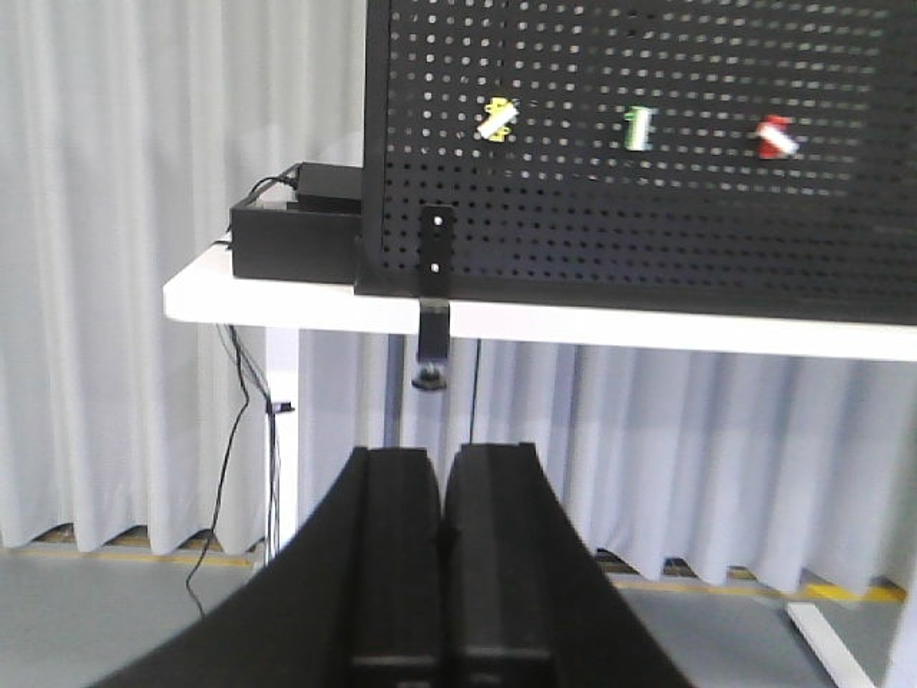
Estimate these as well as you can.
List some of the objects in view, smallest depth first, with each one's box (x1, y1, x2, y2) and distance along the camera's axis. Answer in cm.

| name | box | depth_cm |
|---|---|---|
| yellow object | [477, 97, 519, 142] | 63.5 |
| green and white object | [625, 106, 653, 152] | 63.8 |
| red and white object | [755, 115, 800, 159] | 64.7 |
| black pegboard | [358, 0, 917, 322] | 66.8 |
| black box | [231, 163, 361, 284] | 71.0 |
| white curtain | [0, 0, 917, 591] | 131.1 |

